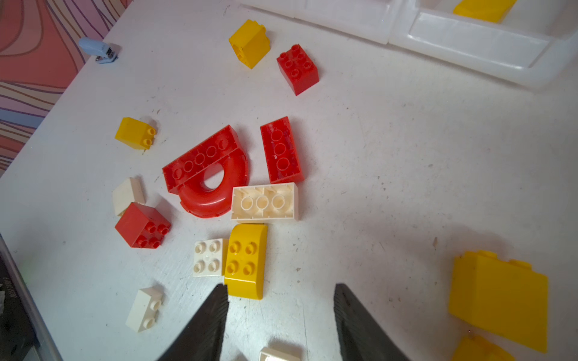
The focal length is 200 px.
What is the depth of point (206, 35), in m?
0.349
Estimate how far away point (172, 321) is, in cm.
20.9
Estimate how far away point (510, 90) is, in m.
0.181
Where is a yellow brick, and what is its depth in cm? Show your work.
Pixel: (247, 239)
Opposite edges: (226, 259), (264, 262)
Span in pixels = sqrt((264 - 226)^2 + (262 - 259)^2) = 38 px
Physical span ≈ 3.6 cm
Distance from the camera = focal length * physical span / span in pixels = 200 * 3.6 / 38 = 18.9 cm
